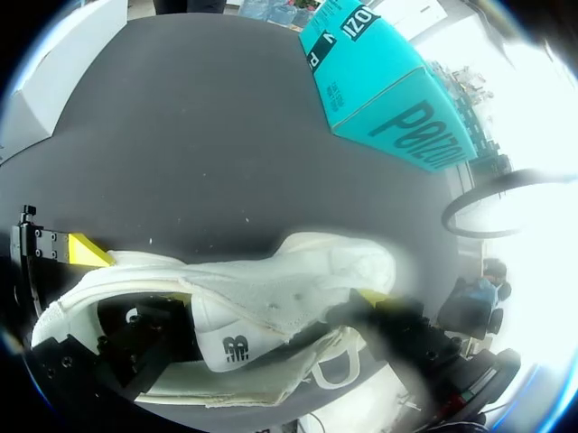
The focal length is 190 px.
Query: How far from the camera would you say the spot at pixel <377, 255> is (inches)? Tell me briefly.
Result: 6.5 inches or so.
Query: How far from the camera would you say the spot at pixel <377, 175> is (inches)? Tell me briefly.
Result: 10.5 inches or so.
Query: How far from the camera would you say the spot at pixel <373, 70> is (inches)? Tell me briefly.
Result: 5.8 inches or so.
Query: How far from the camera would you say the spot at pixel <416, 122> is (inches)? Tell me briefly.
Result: 7.4 inches or so.
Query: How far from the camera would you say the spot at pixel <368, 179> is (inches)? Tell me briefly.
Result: 10.0 inches or so.
